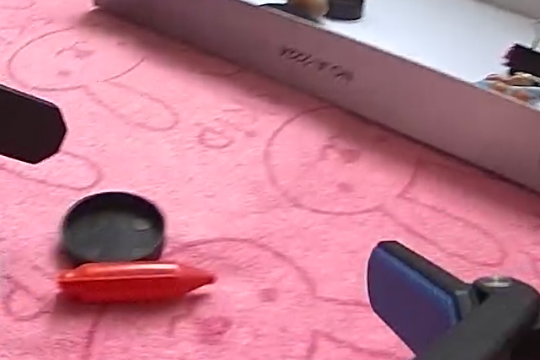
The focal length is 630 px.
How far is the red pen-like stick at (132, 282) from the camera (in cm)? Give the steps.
True size: about 4.5 cm
Opposite edges: (58, 284), (213, 280)
Size in the image = sqrt((213 - 58)^2 + (284 - 280)^2) = 155 px
Depth = focal length * true size / size in the image = 630 * 4.5 / 155 = 18.3 cm
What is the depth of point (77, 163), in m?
0.237
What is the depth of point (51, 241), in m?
0.199
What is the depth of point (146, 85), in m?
0.291
